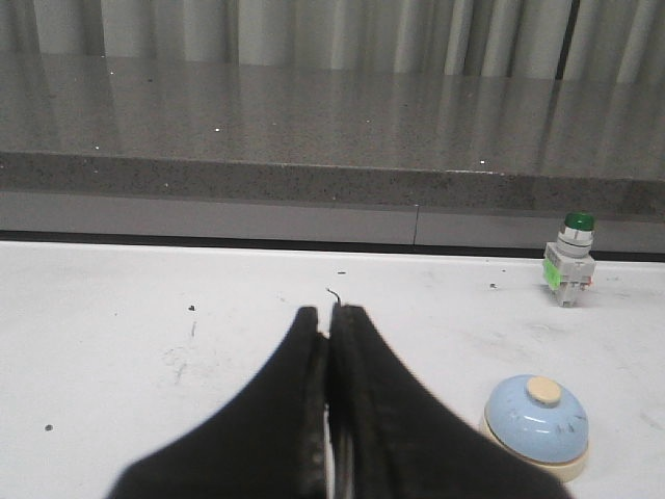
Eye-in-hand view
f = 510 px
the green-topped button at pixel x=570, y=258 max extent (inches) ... 3.3
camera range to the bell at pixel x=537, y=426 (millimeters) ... 295
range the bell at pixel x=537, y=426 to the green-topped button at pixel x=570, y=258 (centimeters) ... 19.6
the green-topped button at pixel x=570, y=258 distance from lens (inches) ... 17.6
